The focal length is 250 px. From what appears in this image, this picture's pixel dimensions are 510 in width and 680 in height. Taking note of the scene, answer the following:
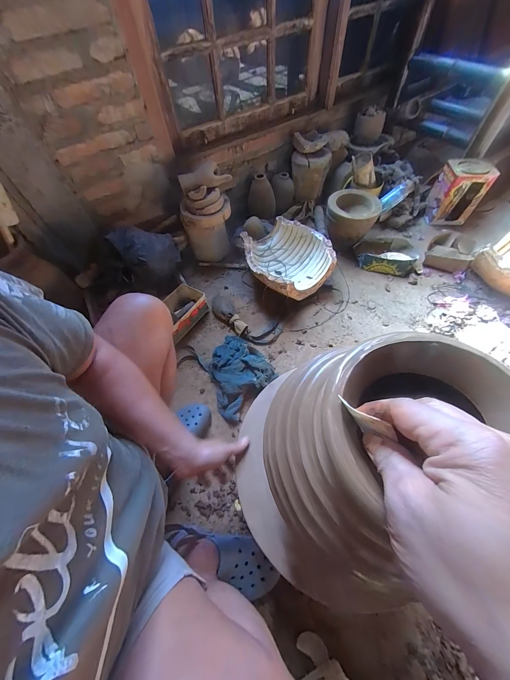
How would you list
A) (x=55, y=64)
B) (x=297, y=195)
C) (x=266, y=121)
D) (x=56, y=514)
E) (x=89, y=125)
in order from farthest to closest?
(x=297, y=195) > (x=266, y=121) > (x=89, y=125) > (x=55, y=64) > (x=56, y=514)

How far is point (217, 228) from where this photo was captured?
102.1 centimetres

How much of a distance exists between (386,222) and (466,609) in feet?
4.622

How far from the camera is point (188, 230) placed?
1.007 m

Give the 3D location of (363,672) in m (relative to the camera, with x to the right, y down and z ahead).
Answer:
(0.239, 0.733, 0.542)

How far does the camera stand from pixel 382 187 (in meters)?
1.140

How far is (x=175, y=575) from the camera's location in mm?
347

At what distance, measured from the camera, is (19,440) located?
0.185 metres

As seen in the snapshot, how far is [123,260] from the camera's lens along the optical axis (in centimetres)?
82.7

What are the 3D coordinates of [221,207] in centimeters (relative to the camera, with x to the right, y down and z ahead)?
(-13.1, -52.2, 97.1)

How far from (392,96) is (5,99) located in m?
1.507

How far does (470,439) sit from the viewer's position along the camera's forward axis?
12.0 cm

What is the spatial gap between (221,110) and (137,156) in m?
0.440

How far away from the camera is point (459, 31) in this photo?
1128 mm

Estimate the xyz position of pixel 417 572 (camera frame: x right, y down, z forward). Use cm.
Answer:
(7.6, 10.9, 11.5)

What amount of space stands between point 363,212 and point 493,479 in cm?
111.4

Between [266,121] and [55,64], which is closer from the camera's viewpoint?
[55,64]

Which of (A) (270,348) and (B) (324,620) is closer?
(B) (324,620)

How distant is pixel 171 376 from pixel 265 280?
0.526 metres

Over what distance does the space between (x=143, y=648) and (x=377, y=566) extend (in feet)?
0.887

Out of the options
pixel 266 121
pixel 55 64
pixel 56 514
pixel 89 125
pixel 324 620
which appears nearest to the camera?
pixel 56 514

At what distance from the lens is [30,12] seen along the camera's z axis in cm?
58.6
